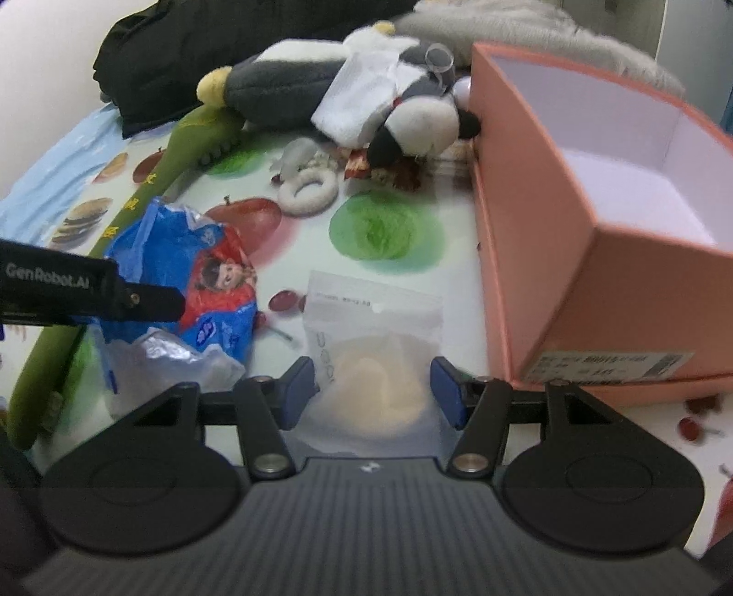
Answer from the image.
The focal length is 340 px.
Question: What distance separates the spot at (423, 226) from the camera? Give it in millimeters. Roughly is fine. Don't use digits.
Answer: Two hundred sixty-six millimetres.

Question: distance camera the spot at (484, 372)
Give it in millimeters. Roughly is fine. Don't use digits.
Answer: One hundred eighty-two millimetres.

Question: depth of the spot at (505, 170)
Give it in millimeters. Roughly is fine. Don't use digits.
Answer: One hundred seventy-eight millimetres.

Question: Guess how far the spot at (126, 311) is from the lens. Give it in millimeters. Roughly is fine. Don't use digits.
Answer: One hundred twenty-four millimetres.

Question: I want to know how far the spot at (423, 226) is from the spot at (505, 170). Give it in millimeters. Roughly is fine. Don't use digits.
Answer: Ninety-eight millimetres.

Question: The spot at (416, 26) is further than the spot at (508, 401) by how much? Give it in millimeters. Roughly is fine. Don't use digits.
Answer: Three hundred eighty-one millimetres.

